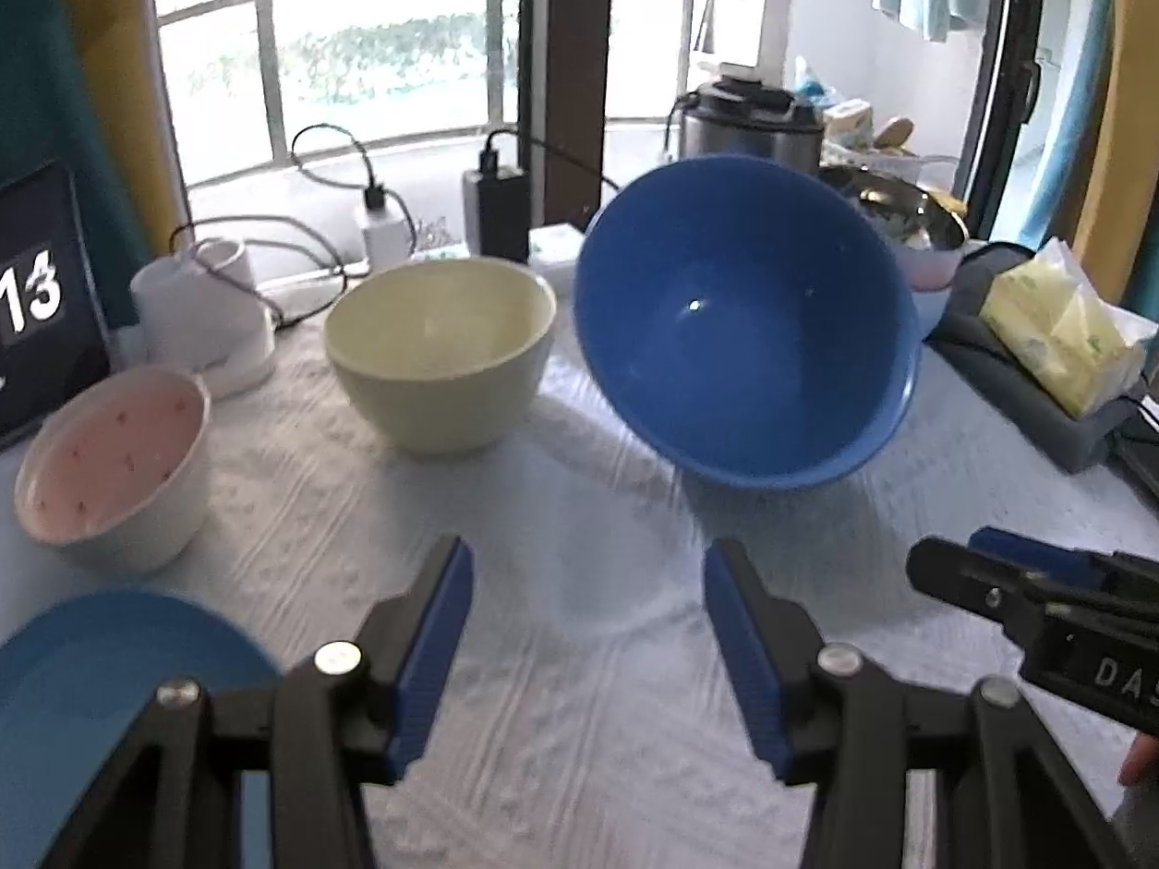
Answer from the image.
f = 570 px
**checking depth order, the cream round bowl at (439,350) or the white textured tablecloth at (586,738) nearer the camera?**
the white textured tablecloth

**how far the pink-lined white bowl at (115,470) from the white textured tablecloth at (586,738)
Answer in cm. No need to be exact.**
~28 centimetres

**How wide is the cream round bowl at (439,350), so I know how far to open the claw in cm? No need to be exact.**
~10 centimetres

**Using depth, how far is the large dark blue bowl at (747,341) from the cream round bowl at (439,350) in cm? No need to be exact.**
~18 centimetres

